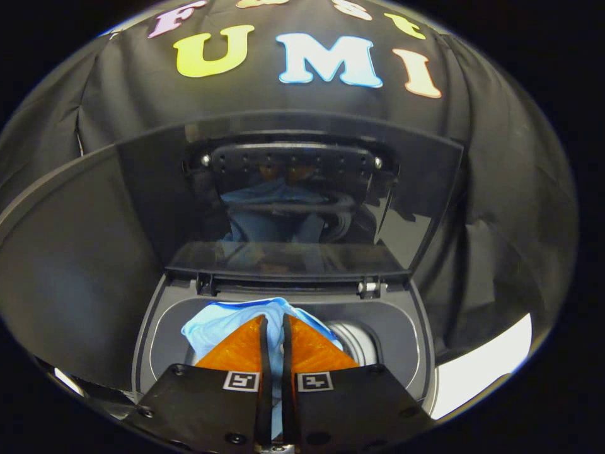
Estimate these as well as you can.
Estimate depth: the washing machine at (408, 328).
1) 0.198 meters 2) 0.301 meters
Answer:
1)
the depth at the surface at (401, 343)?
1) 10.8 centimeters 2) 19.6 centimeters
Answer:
2)
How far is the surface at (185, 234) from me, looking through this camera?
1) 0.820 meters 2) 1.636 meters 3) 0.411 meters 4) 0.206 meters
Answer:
4)
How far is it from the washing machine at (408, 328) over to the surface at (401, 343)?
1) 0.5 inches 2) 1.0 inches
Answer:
2)
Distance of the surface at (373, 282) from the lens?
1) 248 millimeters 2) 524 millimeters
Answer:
1)
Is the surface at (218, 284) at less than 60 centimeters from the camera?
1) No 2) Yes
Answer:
2)
